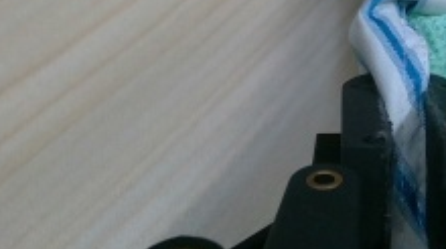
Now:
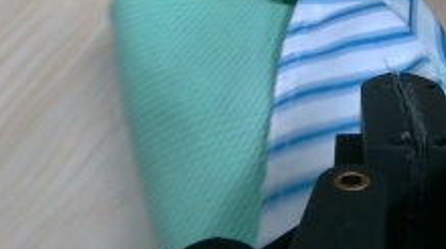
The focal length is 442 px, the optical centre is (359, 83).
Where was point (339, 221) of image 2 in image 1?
on the gripper
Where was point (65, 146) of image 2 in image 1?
hidden
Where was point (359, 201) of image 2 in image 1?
on the gripper
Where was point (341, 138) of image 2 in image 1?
on the gripper
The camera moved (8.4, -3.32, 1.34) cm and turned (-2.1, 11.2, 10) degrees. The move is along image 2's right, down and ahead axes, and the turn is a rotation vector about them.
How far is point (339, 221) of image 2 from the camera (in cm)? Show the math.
Match in image 1: it moves with the camera, so can't triangulate
Depth by eye ≈ 6.3 cm
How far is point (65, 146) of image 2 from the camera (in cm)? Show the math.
Match in image 1: hidden, so can't triangulate
Depth by eye ≈ 14.8 cm
